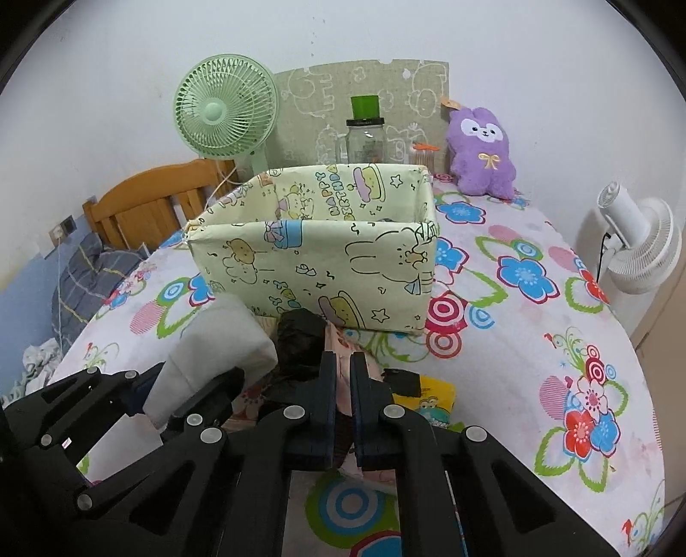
Where along the depth axis is the point at (120, 259), counting from the camera?
(a) 509 mm (b) 732 mm
(b)

Where along the depth axis is the pouch located at (224, 338), counting from the camera?
(a) 345 mm (b) 576 mm (c) 207 mm (d) 124 mm
(d)

Where along the depth axis is the jar located at (363, 136), counting from the camera?
(a) 119 mm (b) 63 mm (c) 222 mm (d) 414 mm
(d)

Where along the depth axis is the point at (552, 392), counting from the camera?
(a) 141 mm (b) 98 mm
(a)

Where along the depth axis is the flowered tablecloth located at (515, 342), counting from the camera?
(a) 95 mm (b) 183 mm (c) 49 mm
(b)

Where along the depth axis is the box located at (318, 265), counting from the camera?
(a) 289 mm (b) 179 mm
(b)

For this image, determine the depth of the point at (316, 94).
(a) 187 mm (b) 300 mm (c) 117 mm (d) 480 mm
(d)

The point at (389, 220) from the pouch located at (224, 338), distance?
(a) 122 mm (b) 67 mm (c) 222 mm
(c)

